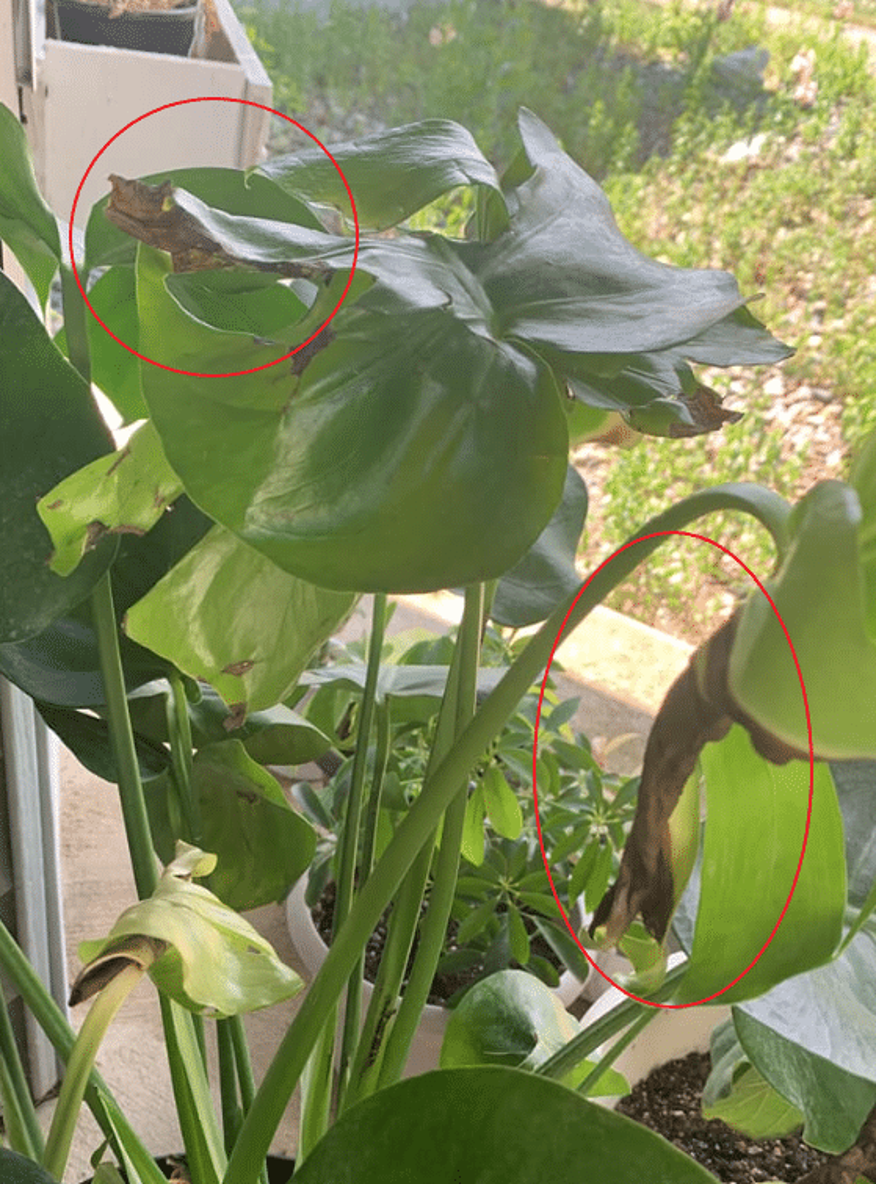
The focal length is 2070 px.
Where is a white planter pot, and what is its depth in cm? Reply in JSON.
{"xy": [430, 1014], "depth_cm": 145.2}
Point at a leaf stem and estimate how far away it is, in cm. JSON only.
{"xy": [444, 857], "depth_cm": 98.3}
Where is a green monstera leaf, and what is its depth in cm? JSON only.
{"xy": [411, 360], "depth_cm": 78.9}
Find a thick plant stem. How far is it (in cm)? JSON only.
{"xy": [340, 909], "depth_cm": 108.5}
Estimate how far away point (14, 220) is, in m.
0.93
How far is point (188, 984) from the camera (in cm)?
82.7
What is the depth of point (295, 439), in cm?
77.0
